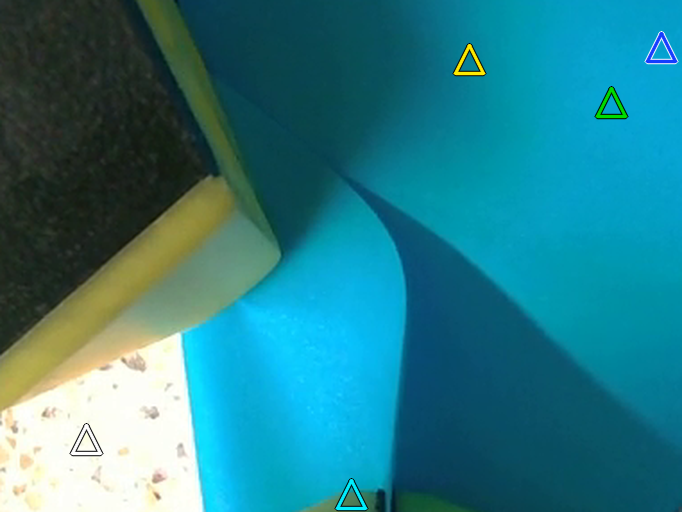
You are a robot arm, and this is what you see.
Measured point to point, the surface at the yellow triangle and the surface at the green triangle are 1.8 cm apart.
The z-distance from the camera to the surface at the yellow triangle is 8.8 cm.
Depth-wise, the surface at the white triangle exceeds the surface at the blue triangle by 3.3 cm.
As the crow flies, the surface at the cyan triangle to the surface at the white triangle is 4.8 cm.
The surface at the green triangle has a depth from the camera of 8.2 cm.
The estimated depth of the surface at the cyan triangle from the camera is 8.8 cm.
